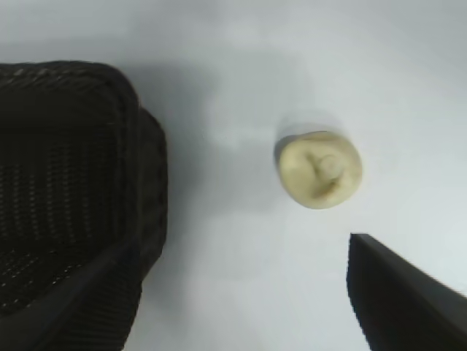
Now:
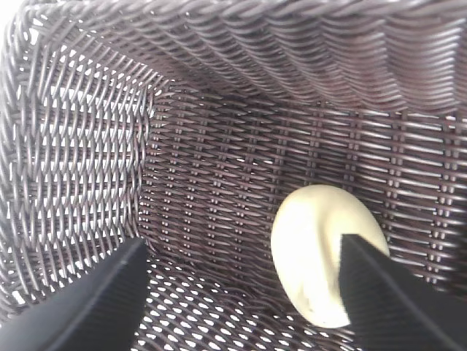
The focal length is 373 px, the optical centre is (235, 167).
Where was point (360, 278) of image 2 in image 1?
on the gripper
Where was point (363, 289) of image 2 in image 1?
on the gripper
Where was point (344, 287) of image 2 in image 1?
on the gripper
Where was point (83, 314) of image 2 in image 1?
on the gripper
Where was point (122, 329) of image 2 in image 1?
on the gripper
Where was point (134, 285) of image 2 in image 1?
on the gripper
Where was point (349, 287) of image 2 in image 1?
on the gripper
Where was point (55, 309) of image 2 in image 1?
on the gripper
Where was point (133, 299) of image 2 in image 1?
on the gripper
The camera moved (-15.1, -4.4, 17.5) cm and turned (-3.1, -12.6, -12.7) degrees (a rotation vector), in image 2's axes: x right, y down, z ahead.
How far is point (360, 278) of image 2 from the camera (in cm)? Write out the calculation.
In image 1: it moves with the camera, so can't triangulate
Depth ≈ 10.4 cm
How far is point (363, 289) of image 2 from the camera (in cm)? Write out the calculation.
In image 1: it moves with the camera, so can't triangulate
Depth ≈ 10.3 cm
